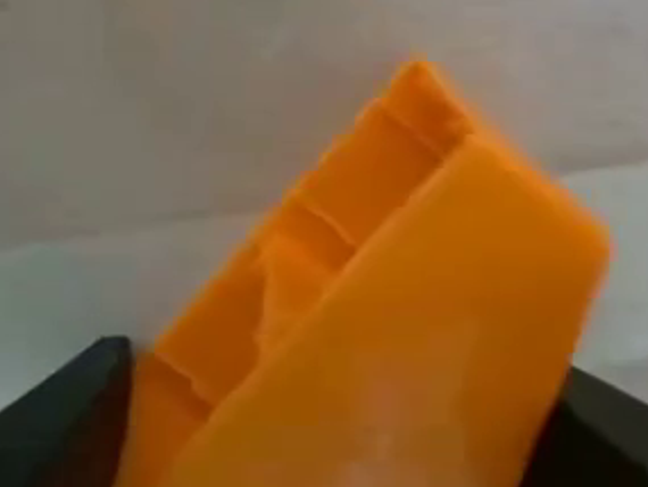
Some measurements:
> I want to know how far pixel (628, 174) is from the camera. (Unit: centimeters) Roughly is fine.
11
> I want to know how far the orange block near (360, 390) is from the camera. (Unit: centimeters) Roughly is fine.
8
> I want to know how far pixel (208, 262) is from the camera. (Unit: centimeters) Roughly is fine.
10
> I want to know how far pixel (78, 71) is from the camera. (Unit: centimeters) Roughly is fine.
9
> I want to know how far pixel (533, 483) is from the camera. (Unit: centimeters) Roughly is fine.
9
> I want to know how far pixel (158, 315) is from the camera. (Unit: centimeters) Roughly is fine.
11
